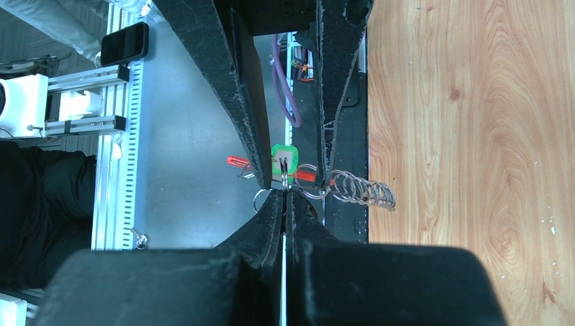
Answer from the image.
estimated depth of pixel (230, 73) (millimeters): 102
spatial distance pixel (398, 19) to pixel (481, 43) (millimeters): 116
real distance pixel (230, 73) to pixel (531, 292) (millimeters): 435
pixel (70, 53) depth (millimeters): 2138
